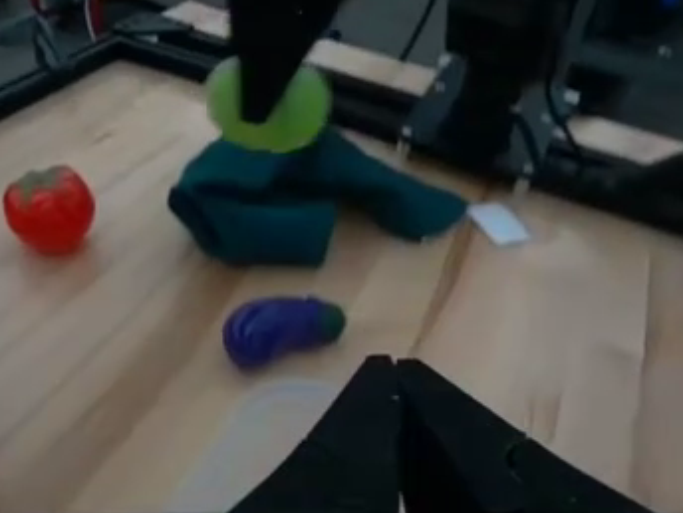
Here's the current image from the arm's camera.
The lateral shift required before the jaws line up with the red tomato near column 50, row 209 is 188 millimeters to the left.
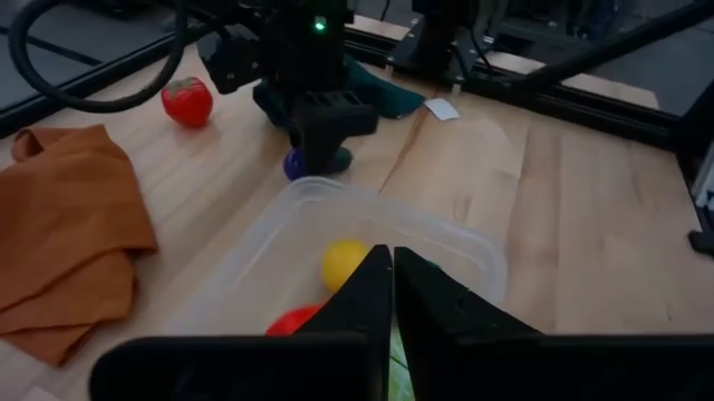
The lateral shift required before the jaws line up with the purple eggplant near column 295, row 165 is 75 millimeters to the left.
